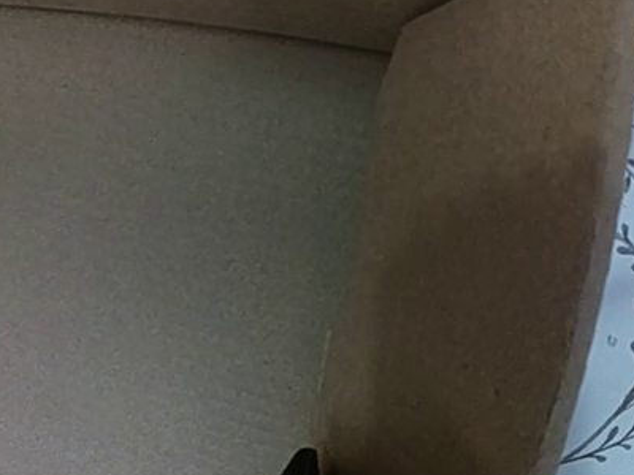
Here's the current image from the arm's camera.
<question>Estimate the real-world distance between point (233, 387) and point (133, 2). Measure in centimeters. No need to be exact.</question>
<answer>roughly 9 cm</answer>
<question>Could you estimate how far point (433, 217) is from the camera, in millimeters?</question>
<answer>roughly 81 mm</answer>
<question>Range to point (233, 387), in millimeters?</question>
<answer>roughly 123 mm</answer>
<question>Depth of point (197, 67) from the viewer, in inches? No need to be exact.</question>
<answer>roughly 5 in</answer>
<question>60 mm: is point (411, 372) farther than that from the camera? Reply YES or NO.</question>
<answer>YES</answer>
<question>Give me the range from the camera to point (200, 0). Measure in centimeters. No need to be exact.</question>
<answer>roughly 11 cm</answer>
